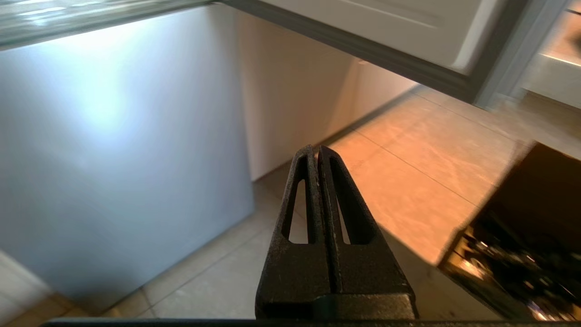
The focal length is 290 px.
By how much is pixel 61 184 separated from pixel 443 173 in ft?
4.366

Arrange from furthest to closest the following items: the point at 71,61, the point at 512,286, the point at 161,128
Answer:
the point at 512,286
the point at 161,128
the point at 71,61

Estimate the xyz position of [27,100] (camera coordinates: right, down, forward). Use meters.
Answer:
(-0.446, -0.106, 0.489)

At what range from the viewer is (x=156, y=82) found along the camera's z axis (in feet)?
2.012

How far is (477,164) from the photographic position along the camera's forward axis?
132.3cm

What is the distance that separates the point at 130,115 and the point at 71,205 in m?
0.244

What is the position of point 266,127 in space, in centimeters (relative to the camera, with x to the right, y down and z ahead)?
(-8.8, -12.5, 101.7)

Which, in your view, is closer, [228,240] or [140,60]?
[140,60]

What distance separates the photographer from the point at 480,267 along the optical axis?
978 millimetres

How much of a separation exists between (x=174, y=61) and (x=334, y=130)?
2.766 feet

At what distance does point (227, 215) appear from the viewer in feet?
3.344

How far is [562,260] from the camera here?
0.922m

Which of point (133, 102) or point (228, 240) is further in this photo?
point (228, 240)

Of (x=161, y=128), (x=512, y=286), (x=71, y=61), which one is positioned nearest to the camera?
(x=71, y=61)

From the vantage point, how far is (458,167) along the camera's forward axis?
1.303 metres

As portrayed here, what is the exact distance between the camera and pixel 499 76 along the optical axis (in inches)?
11.98

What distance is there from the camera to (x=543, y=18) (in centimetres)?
26.6

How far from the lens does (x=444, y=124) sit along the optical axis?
1.506 meters

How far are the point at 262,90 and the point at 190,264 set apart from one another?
2.094 feet

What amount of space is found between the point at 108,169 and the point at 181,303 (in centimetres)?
51.2

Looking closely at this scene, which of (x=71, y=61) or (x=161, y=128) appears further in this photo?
(x=161, y=128)

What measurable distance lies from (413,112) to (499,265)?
0.874 m

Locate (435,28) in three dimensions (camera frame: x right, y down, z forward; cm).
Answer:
(16.4, -15.4, 33.1)
